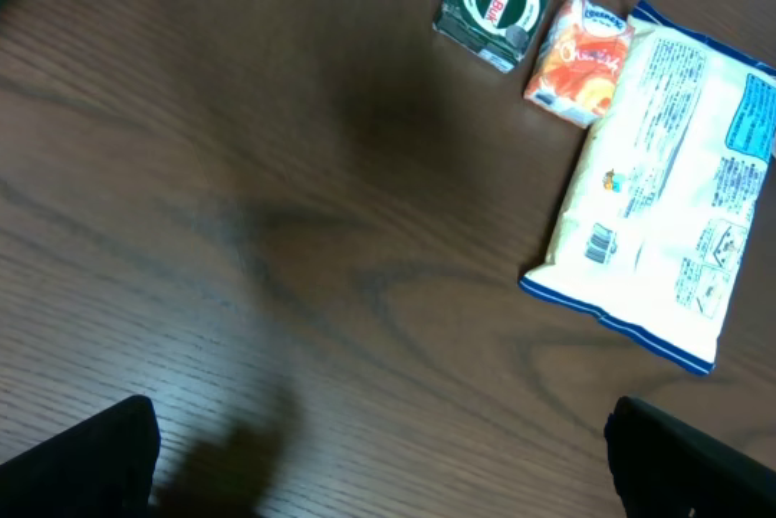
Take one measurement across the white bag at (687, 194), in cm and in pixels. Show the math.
True size ≈ 11.6 cm
Opposite edges: (584, 151), (751, 221)
Apparent size = √((751 - 584)² + (221 - 151)²) = 181 px
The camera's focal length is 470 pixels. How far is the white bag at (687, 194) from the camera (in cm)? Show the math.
Depth = focal length · true size / apparent size = 470 · 11.6 / 181 = 30.1 cm
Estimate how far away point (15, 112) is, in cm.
24.5
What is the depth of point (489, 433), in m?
0.303
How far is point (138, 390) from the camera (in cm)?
25.2
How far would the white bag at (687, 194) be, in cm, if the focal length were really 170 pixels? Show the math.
Depth = focal length · true size / apparent size = 170 · 11.6 / 181 = 10.9 cm
